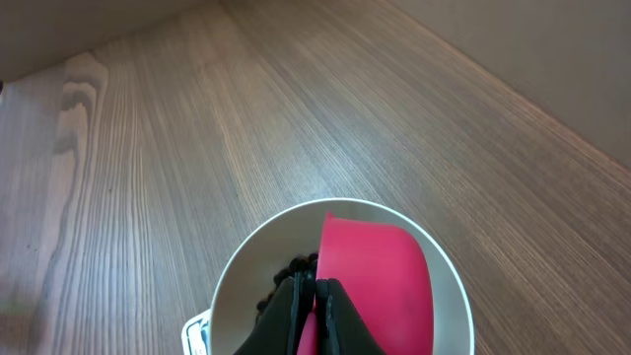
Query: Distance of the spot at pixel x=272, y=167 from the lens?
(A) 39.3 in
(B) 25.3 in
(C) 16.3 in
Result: C
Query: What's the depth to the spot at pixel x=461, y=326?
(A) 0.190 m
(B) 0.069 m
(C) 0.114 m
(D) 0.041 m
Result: A
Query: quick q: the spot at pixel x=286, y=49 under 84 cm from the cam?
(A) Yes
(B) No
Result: A
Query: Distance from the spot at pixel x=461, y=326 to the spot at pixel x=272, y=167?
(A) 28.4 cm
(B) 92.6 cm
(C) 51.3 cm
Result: A
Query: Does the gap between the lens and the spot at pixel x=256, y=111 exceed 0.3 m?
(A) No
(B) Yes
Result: B
